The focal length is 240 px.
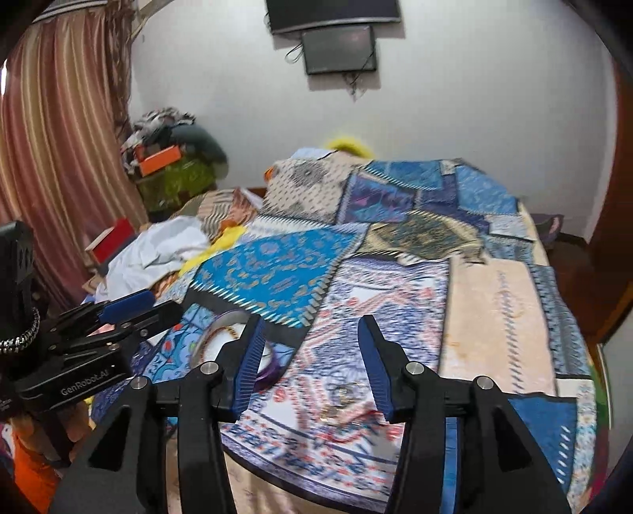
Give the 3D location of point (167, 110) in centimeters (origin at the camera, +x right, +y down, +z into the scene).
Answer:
(-97.7, -105.3, 124.5)

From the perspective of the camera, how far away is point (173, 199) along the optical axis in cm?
138.8

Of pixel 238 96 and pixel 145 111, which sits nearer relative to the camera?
pixel 238 96

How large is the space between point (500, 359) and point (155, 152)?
5.777ft

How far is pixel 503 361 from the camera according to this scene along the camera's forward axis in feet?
0.60

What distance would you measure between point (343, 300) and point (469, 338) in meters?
0.17

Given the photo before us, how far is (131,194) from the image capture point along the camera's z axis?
1396mm

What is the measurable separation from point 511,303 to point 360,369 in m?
0.24

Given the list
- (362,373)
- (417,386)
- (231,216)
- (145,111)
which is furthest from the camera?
(145,111)

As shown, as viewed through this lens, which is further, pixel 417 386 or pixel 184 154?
pixel 184 154

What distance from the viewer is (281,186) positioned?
661 millimetres

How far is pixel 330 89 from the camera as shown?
1.15 metres

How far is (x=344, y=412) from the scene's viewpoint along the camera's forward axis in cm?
17.6

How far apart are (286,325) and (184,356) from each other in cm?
14.7

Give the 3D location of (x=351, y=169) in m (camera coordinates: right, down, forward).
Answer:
(0.127, -0.270, 0.672)

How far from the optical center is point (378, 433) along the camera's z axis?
15.4 cm

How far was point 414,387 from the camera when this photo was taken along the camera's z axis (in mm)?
67

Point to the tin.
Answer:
(233, 335)
